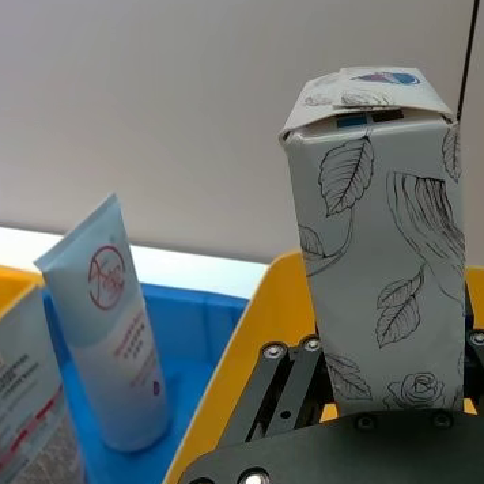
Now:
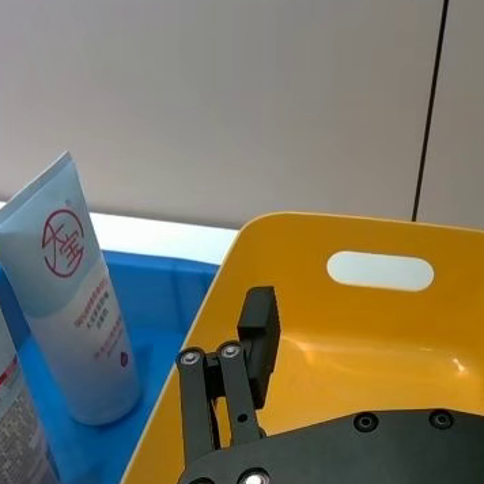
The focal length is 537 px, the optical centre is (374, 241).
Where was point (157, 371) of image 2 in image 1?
[186, 400]
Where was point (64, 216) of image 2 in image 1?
[108, 252]
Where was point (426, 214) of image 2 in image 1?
hidden
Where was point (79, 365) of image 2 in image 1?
[115, 393]
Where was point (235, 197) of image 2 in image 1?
[264, 233]
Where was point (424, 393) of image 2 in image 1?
hidden
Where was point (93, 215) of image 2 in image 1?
[132, 249]
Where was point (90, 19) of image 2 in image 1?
[135, 67]
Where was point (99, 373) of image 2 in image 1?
[134, 401]
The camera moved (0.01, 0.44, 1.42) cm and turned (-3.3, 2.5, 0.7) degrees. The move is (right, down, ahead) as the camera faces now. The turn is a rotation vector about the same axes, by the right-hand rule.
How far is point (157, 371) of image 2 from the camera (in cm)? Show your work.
Same point in image 1: (186, 400)
Lens distortion: small
Corrected for the turn = (186, 400) rotated by (3.3, -2.5, -0.7) degrees = (164, 372)
Disparity in x = 164 − 157 = 7 px, too small to triangulate
Depth ≈ 38.0 cm
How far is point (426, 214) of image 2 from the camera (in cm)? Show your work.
Same point in image 1: hidden, so can't triangulate
Depth ≈ 49.6 cm
